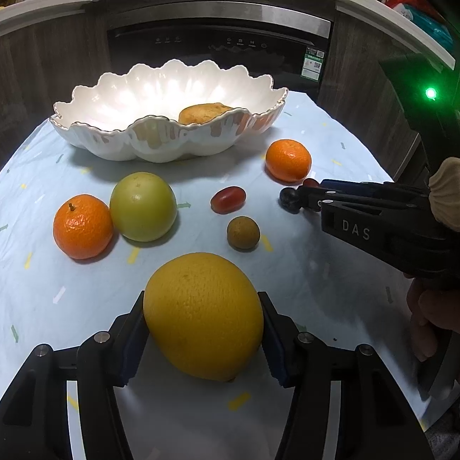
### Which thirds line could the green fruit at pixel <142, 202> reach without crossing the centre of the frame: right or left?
left

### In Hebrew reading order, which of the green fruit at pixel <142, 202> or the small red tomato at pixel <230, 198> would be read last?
the green fruit

